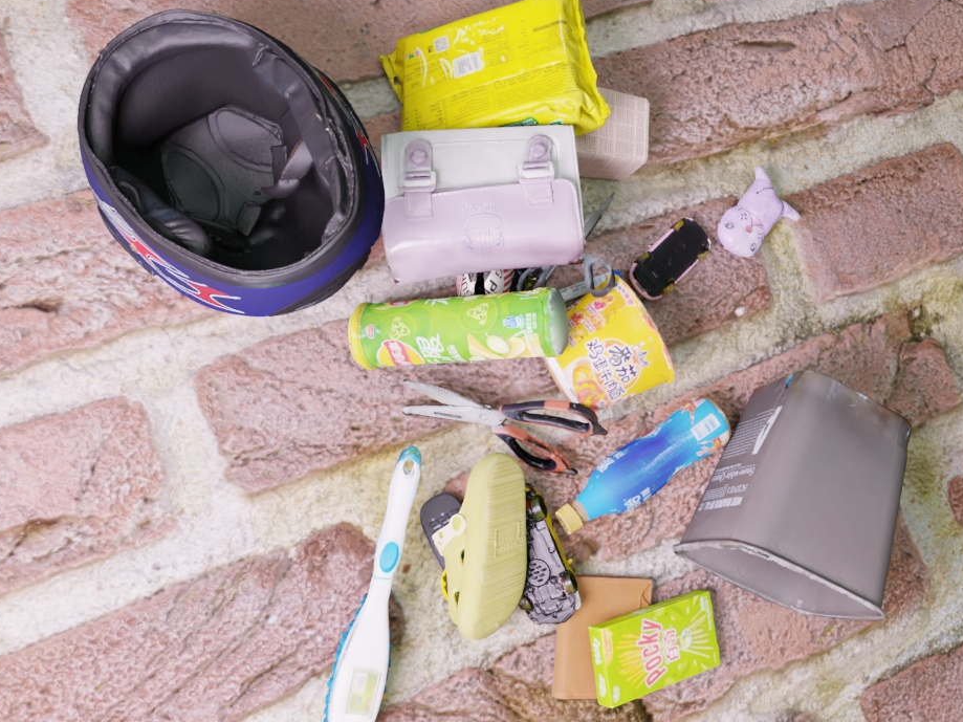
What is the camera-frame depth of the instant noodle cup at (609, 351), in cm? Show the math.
Edge pixels: (584, 294), (635, 395)
True span across the view: about 12.4 cm
Apparent span = sqrt((635 - 584)^2 + (395 - 294)^2) = 113 px
Focal length: about 960 px
Distance = focal length * true span / apparent span = 960 * 12.4 / 113 = 105.3 cm
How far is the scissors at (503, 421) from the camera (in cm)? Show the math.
Edge pixels: (402, 408), (603, 434)
True span across the view: about 21.7 cm
Apparent span = sqrt((603 - 402)^2 + (434 - 408)^2) = 203 px
Distance = focal length * true span / apparent span = 960 * 21.7 / 203 = 102.6 cm
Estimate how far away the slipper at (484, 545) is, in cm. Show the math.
Edge pixels: (476, 464), (481, 639)
True span across the view: about 18.0 cm
Apparent span = sqrt((481 - 476)^2 + (639 - 464)^2) = 175 px
Distance = focal length * true span / apparent span = 960 * 18.0 / 175 = 98.7 cm
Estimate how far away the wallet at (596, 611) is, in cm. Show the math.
Edge pixels: (620, 576), (568, 699)
True span across the view: about 14.7 cm
Apparent span = sqrt((620 - 568)^2 + (699 - 576)^2) = 134 px
Distance = focal length * true span / apparent span = 960 * 14.7 / 134 = 105.3 cm
